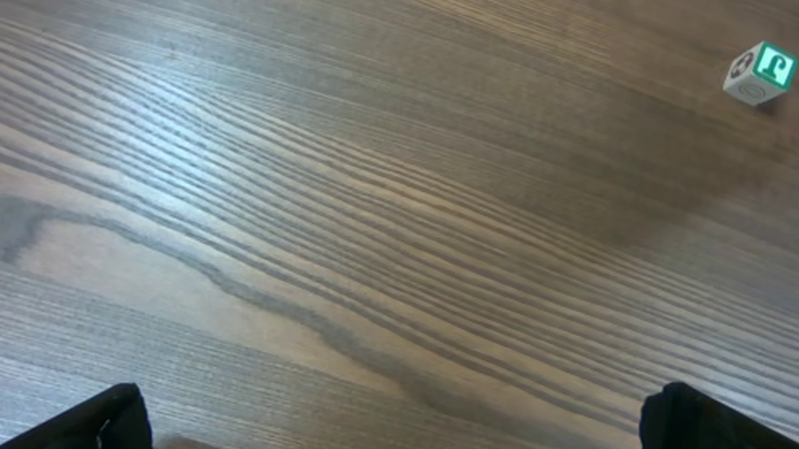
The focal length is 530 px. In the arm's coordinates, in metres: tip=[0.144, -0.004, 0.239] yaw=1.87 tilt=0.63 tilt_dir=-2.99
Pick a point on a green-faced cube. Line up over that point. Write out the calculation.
Green-faced cube: pixel (761, 73)
Where the gripper would land: (362, 342)
Error right in the image ~ 0.281 m
Error up in the image ~ 0.192 m
Image right, in the arm's axes = (cos(yaw), sin(yaw)) = (cos(1.87), sin(1.87)) = (-0.295, 0.956)
Image up, in the arm's axes = (-sin(yaw), cos(yaw)) = (-0.956, -0.295)
Move = error right * image right + error up * image up = 0.281 * (-0.295, 0.956) + 0.192 * (-0.956, -0.295) = (-0.266, 0.212) m
Target = tip + move = (0.144, -0.004) + (-0.266, 0.212) = (-0.122, 0.208) m
Distance to move = sqrt((-0.266)**2 + 0.212**2) = 0.340 m
Lined up before the move (within 0.02 m)? 0.340 >= 0.02, so no
